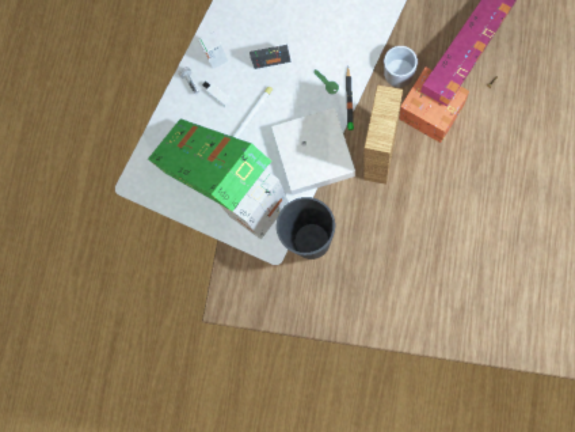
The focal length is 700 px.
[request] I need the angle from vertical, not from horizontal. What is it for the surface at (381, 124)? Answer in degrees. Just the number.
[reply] 90
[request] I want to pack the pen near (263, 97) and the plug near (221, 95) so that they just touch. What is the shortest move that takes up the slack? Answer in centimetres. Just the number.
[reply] 3
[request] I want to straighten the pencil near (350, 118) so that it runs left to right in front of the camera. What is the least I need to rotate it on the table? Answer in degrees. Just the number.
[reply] 89
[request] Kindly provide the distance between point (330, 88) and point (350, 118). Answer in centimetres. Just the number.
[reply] 6
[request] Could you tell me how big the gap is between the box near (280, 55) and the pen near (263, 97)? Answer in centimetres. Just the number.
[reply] 3
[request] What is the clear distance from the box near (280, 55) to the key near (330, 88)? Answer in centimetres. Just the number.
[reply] 4
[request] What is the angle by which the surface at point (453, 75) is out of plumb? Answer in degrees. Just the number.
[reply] 75
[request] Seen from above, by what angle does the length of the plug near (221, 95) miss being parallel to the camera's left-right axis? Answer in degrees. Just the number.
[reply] 41
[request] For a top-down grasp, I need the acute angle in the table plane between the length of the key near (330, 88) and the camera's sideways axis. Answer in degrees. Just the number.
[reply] 47
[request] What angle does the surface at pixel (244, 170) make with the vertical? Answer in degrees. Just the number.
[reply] 47
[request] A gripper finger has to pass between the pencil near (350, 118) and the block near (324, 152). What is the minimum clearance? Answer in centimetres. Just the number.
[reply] 1
